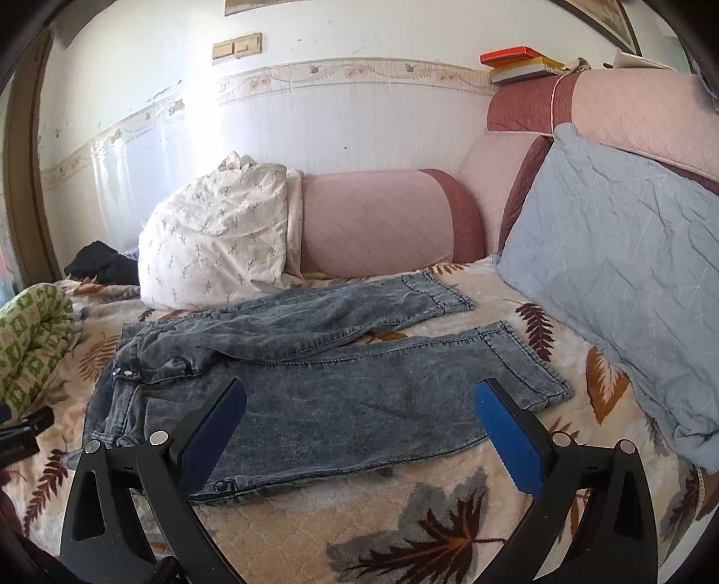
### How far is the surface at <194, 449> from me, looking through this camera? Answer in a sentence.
That's 6.4 cm.

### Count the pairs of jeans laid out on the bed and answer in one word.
One

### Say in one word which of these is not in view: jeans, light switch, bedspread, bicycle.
Bicycle

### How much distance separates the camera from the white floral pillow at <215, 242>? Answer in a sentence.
The depth is 45.4 cm.

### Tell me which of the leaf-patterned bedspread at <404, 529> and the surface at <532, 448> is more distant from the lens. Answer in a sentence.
The leaf-patterned bedspread at <404, 529> is farther.

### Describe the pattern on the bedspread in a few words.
Large brown and grey leaves

